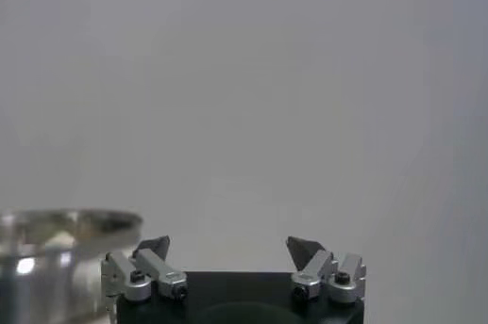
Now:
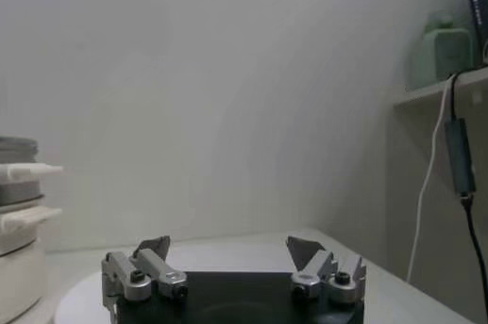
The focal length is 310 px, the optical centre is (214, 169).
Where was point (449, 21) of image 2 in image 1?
out of view
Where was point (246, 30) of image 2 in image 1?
[462, 53]
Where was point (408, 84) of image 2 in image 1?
out of view
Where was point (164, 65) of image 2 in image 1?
[321, 107]
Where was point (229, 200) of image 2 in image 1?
[403, 311]
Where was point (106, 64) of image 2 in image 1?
[245, 105]
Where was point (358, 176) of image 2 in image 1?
out of view
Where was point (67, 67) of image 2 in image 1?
[201, 108]
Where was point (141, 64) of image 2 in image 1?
[289, 106]
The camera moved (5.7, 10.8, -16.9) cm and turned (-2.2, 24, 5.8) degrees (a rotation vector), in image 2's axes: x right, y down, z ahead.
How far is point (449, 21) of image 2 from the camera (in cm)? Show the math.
In image 1: out of view, so can't triangulate
Depth ≈ 71.8 cm
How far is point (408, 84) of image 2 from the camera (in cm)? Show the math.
In image 1: out of view, so can't triangulate
Depth ≈ 74.8 cm
